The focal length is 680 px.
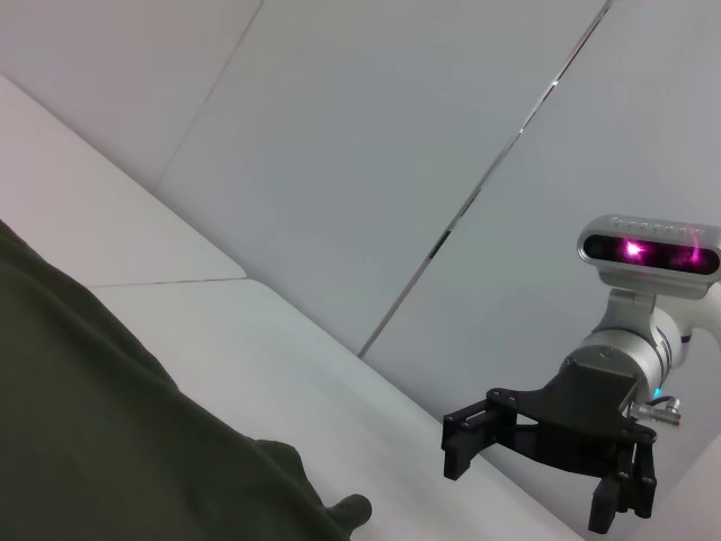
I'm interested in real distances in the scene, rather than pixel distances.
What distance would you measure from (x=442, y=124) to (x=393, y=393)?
0.332 m

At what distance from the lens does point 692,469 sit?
0.745 m

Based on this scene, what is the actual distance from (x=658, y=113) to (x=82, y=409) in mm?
661

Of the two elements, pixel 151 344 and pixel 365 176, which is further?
pixel 365 176

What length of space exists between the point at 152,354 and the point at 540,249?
47.2 cm

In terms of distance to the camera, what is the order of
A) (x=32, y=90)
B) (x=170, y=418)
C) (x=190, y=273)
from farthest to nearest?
(x=32, y=90) > (x=190, y=273) > (x=170, y=418)

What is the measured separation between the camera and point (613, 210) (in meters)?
0.781

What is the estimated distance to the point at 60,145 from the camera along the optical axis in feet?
2.923

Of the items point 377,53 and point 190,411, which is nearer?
point 190,411

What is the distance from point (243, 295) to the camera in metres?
0.812

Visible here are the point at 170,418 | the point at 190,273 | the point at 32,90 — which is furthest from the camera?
the point at 32,90

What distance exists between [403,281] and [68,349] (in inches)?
18.00

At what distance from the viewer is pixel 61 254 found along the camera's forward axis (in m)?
0.619

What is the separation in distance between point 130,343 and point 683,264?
39.9 cm

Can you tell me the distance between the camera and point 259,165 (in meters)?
0.909

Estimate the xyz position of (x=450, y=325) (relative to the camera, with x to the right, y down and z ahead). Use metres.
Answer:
(0.119, 0.062, 0.838)

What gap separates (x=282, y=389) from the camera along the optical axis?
645 mm

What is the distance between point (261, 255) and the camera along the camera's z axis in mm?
911

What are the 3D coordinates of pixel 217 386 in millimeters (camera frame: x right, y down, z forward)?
(-113, 93, 576)

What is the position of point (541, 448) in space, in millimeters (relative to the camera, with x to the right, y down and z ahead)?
(118, 108, 431)

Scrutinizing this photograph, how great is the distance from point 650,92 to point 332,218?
394mm

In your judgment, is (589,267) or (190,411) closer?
(190,411)

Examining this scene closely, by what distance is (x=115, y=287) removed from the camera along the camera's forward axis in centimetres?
62.4
